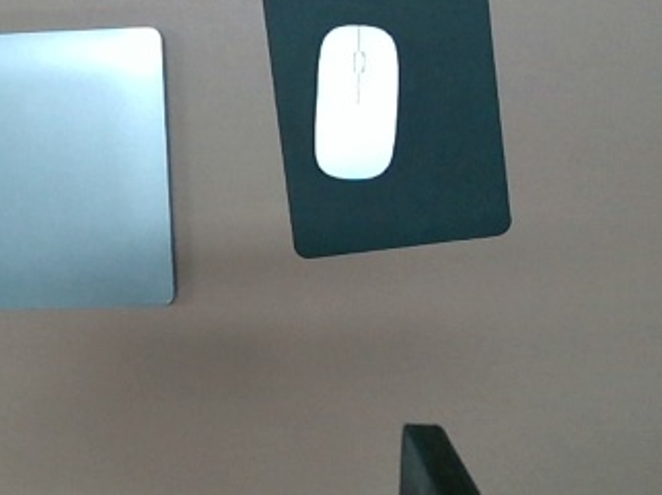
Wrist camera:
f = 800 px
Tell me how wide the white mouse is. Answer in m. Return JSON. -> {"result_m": 0.059}
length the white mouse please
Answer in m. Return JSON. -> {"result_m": 0.115}
